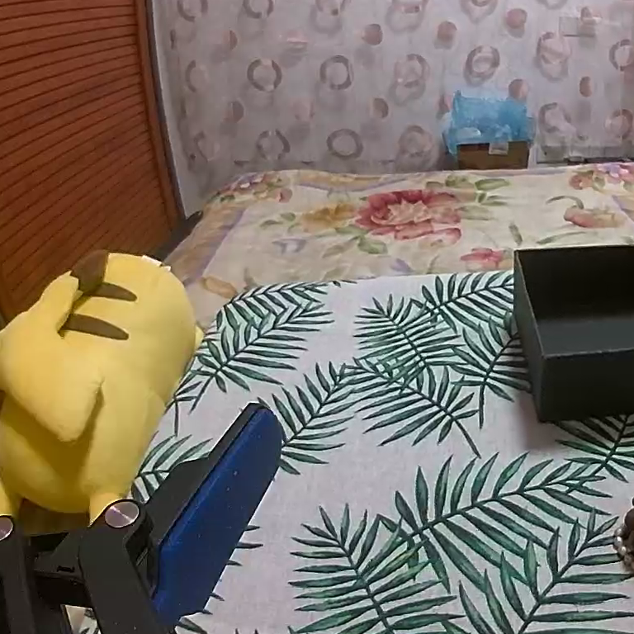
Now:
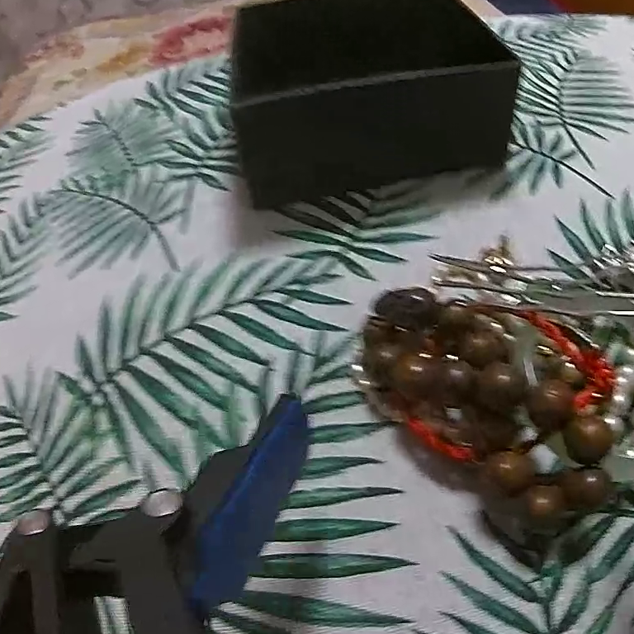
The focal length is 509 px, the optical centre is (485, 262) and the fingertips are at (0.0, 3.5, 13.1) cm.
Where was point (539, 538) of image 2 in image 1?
out of view
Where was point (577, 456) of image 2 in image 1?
out of view
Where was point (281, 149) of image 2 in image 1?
[565, 387]
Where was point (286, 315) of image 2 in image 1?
[568, 501]
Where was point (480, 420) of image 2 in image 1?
out of view
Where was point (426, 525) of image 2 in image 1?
out of view
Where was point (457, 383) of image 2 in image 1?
out of view
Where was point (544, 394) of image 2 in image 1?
out of view
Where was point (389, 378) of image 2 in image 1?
out of view
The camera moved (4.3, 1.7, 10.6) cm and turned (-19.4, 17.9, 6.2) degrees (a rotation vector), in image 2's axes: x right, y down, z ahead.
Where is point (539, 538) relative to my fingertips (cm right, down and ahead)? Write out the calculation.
In image 1: out of view, so can't triangulate
Estimated depth ≈ 13.5 cm
Right of the camera ≈ 1.6 cm
Down from the camera ≈ 8.2 cm
Offset = (right, down, depth) − fingertips = (1.6, 8.2, 13.5) − (0.0, 3.5, 13.1) = (1.6, 4.7, 0.4) cm
Would the fingertips close on that exact spot? no
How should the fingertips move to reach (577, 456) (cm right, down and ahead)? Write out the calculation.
In image 1: out of view, so can't triangulate
Estimated depth ≈ 12.6 cm
Right of the camera ≈ 2.4 cm
Down from the camera ≈ 5.1 cm
Offset = (right, down, depth) − fingertips = (2.4, 5.1, 12.6) − (0.0, 3.5, 13.1) = (2.4, 1.6, -0.5) cm
Would the fingertips close on that exact spot? maybe
